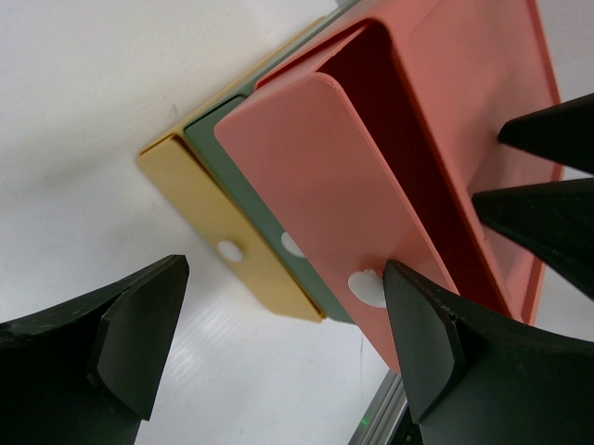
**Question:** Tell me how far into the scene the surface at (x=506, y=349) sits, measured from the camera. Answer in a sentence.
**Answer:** The distance between the lens and the surface at (x=506, y=349) is 0.065m.

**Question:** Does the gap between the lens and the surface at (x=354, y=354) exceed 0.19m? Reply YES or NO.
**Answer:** YES.

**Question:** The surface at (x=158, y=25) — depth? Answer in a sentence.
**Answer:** Along the camera's viewing axis, the surface at (x=158, y=25) is 0.293m out.

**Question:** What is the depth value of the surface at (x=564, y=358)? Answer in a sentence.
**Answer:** The depth of the surface at (x=564, y=358) is 0.051m.

